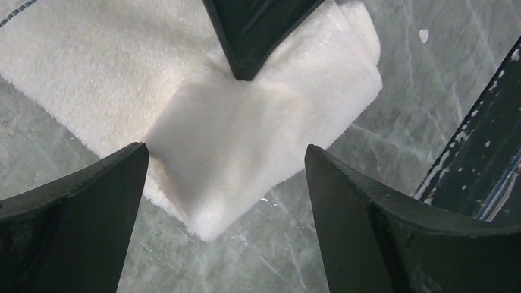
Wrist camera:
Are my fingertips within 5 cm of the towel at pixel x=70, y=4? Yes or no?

no

